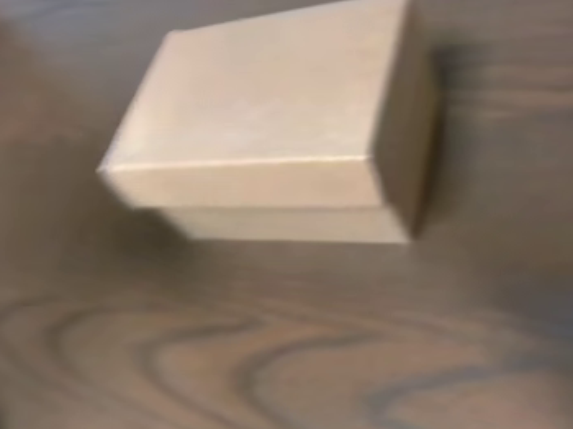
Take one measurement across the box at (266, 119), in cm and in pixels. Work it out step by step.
Actual size ≈ 22.1 cm
Edge pixels: (123, 119), (434, 119)
Size in the image = 434 - 123 = 311 px
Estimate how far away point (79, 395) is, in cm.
42.7
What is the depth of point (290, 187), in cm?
32.3
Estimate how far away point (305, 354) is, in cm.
36.4
